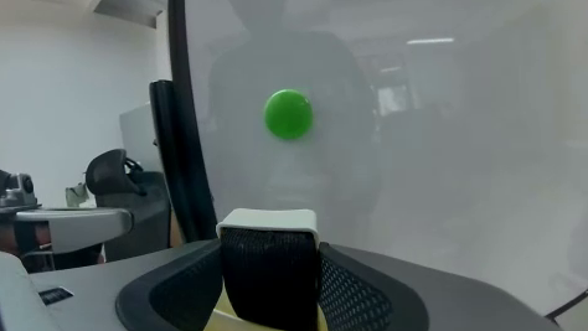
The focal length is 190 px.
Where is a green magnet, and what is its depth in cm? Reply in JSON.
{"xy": [288, 113], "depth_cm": 12.5}
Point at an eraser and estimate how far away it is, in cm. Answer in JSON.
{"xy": [267, 275], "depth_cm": 8.1}
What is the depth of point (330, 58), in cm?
11.6
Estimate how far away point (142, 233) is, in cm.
58.6
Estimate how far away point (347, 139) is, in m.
0.122
